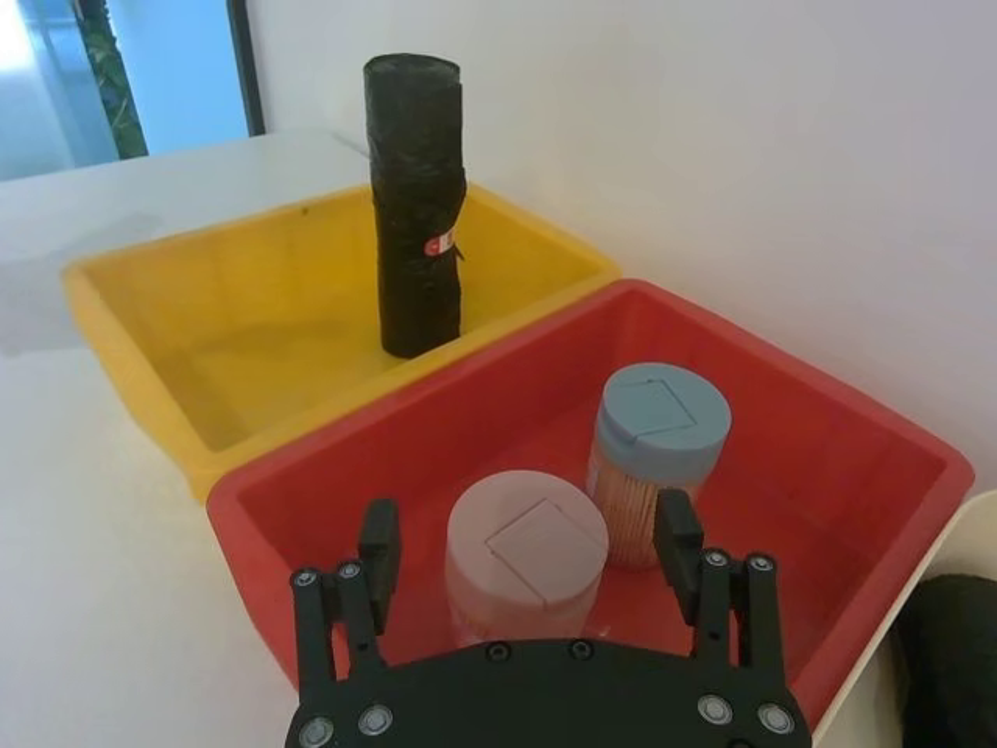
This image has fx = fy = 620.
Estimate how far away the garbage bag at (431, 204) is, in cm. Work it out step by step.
Real size ≈ 4.6 cm
Opposite edges: (375, 207), (463, 203)
Apparent size = sqrt((463 - 375)^2 + (207 - 203)^2) = 88 px
Distance = focal length * real size / apparent size = 620 * 4.6 / 88 = 32.4 cm
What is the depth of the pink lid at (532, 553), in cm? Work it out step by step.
Real size ≈ 4.8 cm
Opposite edges: (446, 559), (608, 549)
Apparent size = sqrt((608 - 446)^2 + (559 - 549)^2) = 162 px
Distance = focal length * real size / apparent size = 620 * 4.8 / 162 = 18.4 cm
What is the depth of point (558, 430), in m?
0.329
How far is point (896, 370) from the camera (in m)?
0.310
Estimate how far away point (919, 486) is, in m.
0.252
